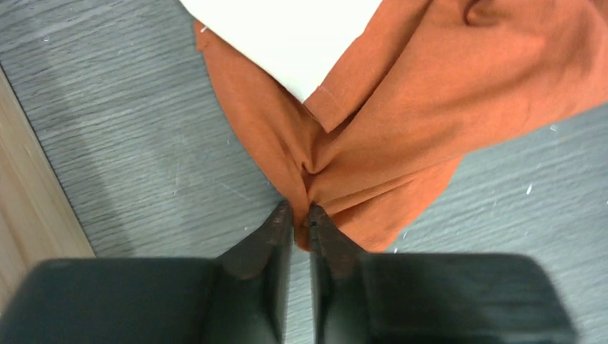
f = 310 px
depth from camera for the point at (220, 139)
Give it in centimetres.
13.8
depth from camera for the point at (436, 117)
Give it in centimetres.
11.9
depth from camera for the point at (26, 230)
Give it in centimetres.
11.4
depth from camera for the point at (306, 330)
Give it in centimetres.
17.3
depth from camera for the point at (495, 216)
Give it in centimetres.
16.4
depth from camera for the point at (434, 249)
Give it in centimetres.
16.6
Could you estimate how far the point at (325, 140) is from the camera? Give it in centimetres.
13.4
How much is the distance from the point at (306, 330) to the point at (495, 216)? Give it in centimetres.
12.1
